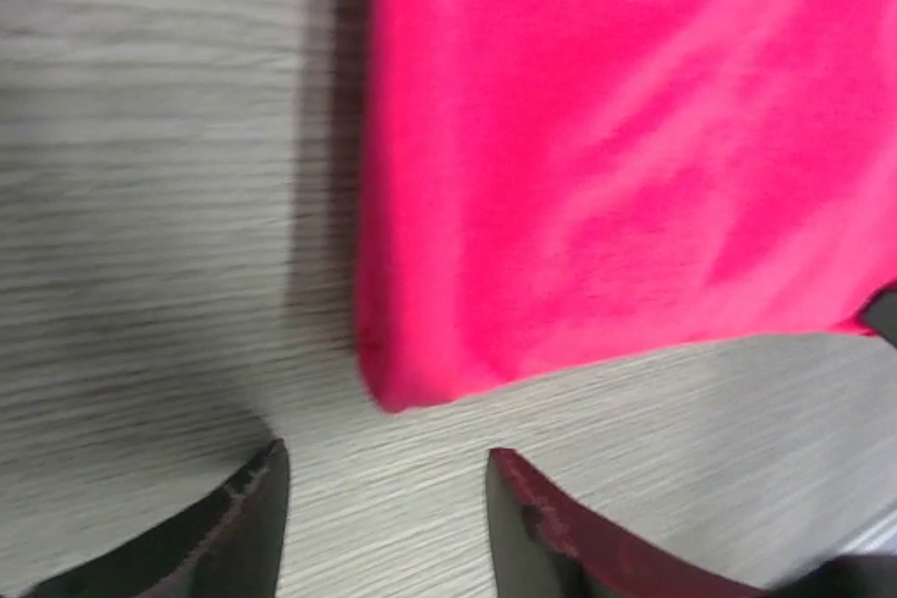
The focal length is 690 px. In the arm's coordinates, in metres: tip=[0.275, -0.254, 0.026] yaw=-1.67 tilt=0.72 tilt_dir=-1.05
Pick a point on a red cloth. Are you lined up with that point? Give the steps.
Red cloth: pixel (634, 152)
Going straight down, the gripper lands at: (350, 427)
Error right in the picture ≈ 0.065 m
Error up in the picture ≈ 0.059 m
Picture right, in the arm's axes = (cos(yaw), sin(yaw)) = (cos(-1.67), sin(-1.67)) = (-0.099, -0.995)
Picture up, in the arm's axes = (-sin(yaw), cos(yaw)) = (0.995, -0.099)
Move = error right · picture right + error up · picture up = 0.065 · (-0.099, -0.995) + 0.059 · (0.995, -0.099) = (0.052, -0.071) m
Goal = tip + move = (0.275, -0.254) + (0.052, -0.071) = (0.327, -0.325) m
Length of the move = √(0.052² + (-0.071)²) = 0.088 m
Lined up (within 0.02 m)? 0.088 ≥ 0.02, so no
